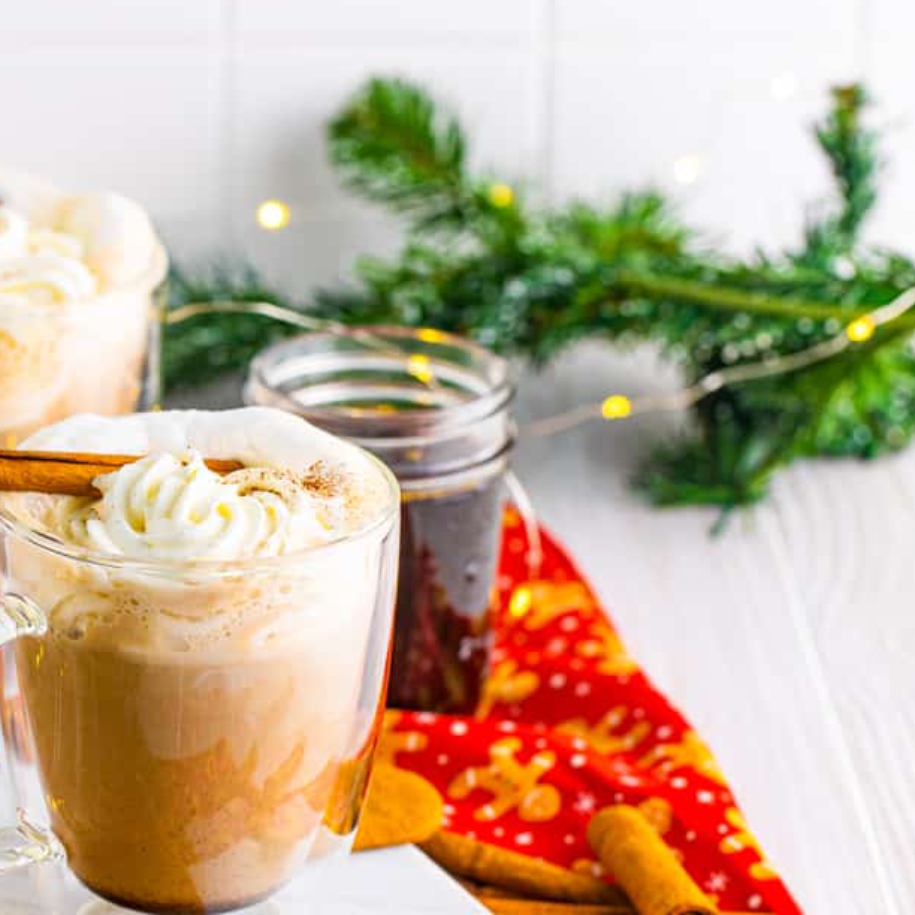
What is the distance between the camera and the second glass mug at column 165, row 730? Tell me briefly.
73.5 cm from the camera.
From this vantage point, how far off is the surface at column 251, row 891? Tell me briefly.
I'd say 77.3 cm.
Work out how far the creamy beverage at column 201, row 654 is from the camera's viewpoint. Tell me briefly.
Looks like 72.5 cm.
Figure out whether the glass mason jar at column 432, row 470 or the cinnamon stick at column 38, row 470 is nearer the camera. Tell me briefly.
It looks like the cinnamon stick is nearer.
Does the surface at column 296, row 609 lie beyond 200 cm of the camera?
nope
How far from the camera would you say the surface at column 142, row 126 is? Tell me briefly.
121.0 cm or so.
Please compute the straight-line distance between the second glass mug at column 165, row 730 and the cinnamon stick at column 38, row 470. Tell me briefly.
Around 6.3 cm, point to point.
